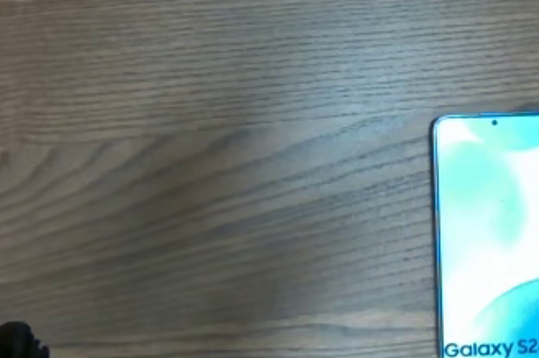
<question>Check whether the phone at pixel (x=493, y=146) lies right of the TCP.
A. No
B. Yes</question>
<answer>B</answer>
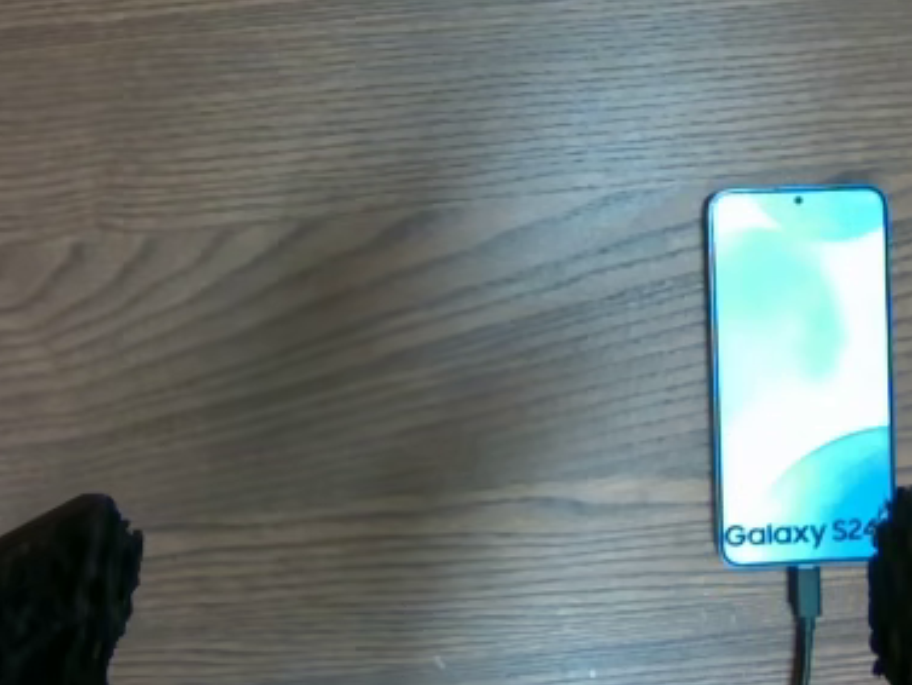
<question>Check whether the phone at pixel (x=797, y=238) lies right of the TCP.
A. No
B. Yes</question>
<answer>B</answer>
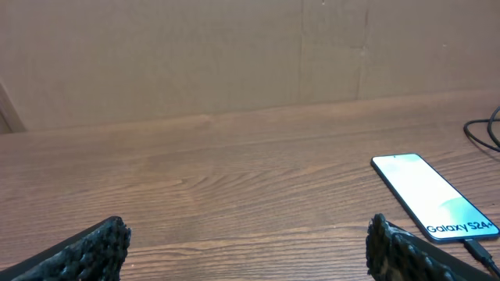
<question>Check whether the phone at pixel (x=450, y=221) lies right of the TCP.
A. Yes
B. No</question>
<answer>A</answer>
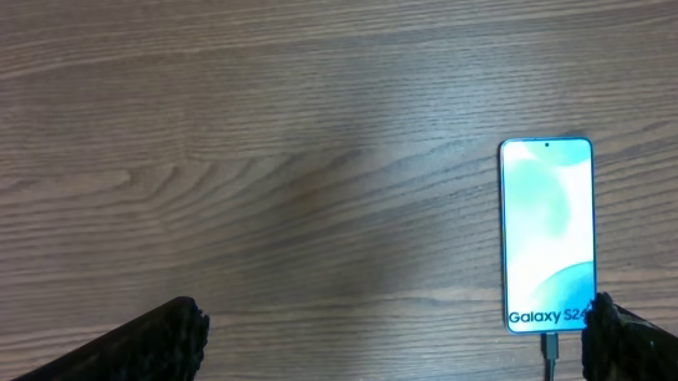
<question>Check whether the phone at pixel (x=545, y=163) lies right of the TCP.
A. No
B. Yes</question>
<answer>B</answer>
